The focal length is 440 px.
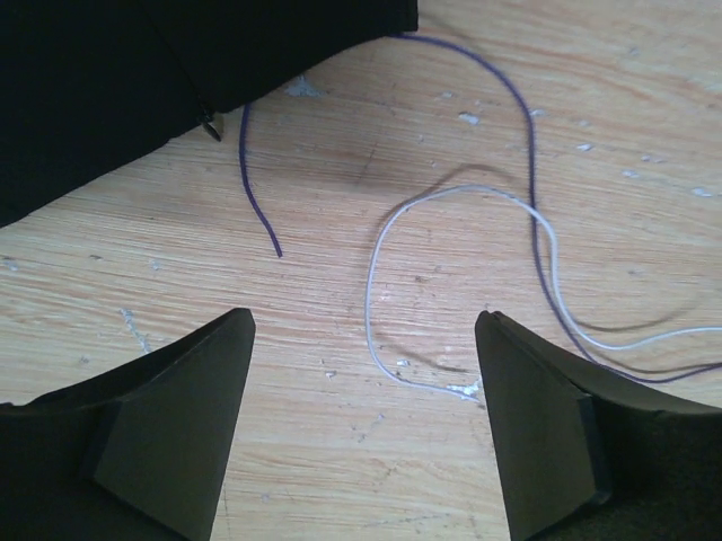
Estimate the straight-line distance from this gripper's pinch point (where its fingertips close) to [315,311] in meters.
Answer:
0.05

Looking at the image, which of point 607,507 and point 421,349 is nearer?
point 607,507

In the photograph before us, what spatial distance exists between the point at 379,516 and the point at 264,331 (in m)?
0.14

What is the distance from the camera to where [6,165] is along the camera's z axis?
0.478ft

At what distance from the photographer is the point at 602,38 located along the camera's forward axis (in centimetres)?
17.1

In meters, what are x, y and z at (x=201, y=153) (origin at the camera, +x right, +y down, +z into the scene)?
(-0.062, -0.046, 0.171)

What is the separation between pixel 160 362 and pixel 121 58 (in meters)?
0.10

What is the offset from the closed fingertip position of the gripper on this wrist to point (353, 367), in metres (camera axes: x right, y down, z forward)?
(0.002, 0.029, 0.064)

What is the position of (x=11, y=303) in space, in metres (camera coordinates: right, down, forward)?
(-0.148, 0.014, 0.184)

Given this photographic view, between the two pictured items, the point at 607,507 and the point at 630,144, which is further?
the point at 630,144

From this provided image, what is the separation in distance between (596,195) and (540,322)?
65 millimetres

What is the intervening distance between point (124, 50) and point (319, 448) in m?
0.19

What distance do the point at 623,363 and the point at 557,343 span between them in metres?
0.04

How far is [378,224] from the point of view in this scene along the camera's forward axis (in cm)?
18.9

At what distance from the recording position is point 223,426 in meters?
0.12

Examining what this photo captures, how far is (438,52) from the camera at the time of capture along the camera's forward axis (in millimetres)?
166

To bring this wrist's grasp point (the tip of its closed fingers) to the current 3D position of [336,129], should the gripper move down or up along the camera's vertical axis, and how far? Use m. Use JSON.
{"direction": "up", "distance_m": 0.074}

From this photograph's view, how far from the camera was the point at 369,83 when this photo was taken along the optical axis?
0.550 feet

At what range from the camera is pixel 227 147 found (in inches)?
6.72

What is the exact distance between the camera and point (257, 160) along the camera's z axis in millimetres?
174

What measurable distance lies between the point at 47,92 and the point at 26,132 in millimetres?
16

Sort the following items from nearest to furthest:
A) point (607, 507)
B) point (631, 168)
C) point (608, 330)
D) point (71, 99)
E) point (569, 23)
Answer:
point (607, 507), point (71, 99), point (569, 23), point (631, 168), point (608, 330)

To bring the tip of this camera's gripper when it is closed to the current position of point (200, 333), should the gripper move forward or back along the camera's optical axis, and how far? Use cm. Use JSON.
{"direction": "back", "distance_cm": 3.2}

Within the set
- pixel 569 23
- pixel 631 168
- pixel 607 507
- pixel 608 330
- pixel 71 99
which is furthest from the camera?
pixel 608 330

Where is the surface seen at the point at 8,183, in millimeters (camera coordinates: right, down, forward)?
(-121, -30, 150)

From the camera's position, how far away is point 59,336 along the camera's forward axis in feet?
0.63
